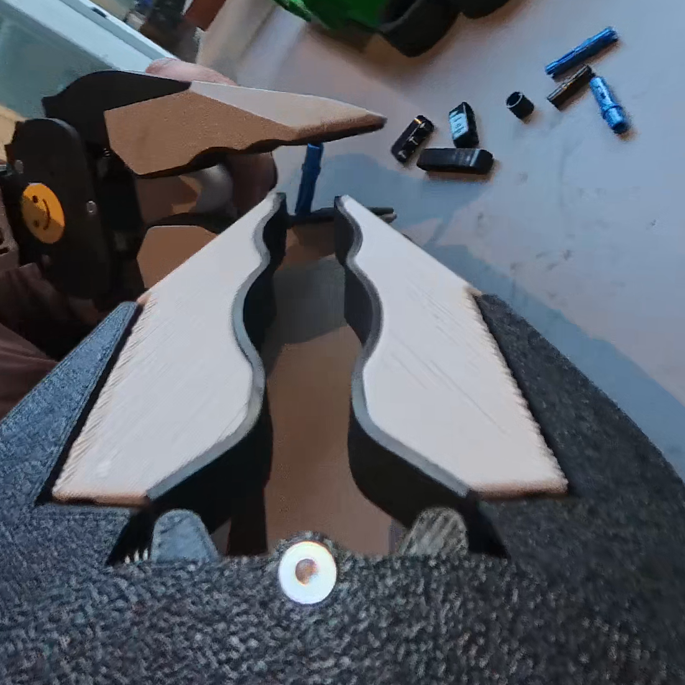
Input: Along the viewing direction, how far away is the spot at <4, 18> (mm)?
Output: 3474
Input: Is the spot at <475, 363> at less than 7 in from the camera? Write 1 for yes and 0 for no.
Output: 1
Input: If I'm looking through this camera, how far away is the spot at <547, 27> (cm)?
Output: 18.7
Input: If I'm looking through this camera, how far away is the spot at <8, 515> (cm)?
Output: 6.3
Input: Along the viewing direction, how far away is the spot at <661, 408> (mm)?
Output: 126
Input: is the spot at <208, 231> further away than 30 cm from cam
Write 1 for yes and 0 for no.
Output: 0
